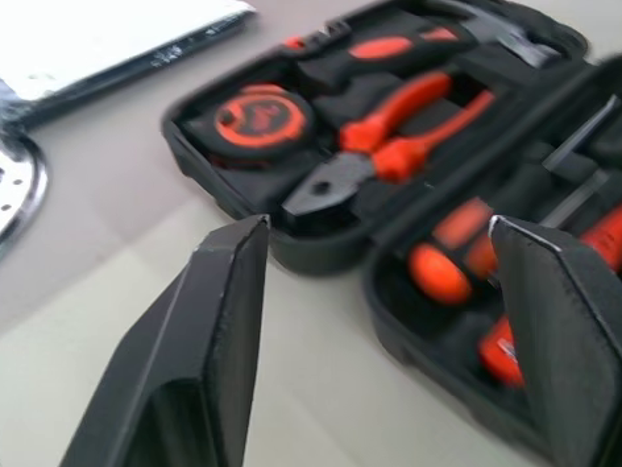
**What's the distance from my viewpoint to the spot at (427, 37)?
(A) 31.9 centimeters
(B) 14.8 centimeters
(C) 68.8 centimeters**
A

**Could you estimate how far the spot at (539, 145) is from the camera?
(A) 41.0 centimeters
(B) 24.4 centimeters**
B

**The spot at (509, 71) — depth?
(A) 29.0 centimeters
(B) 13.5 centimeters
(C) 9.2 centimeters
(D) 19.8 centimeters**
A

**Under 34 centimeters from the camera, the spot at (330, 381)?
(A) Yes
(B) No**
A

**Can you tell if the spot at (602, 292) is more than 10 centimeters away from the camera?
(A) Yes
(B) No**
B

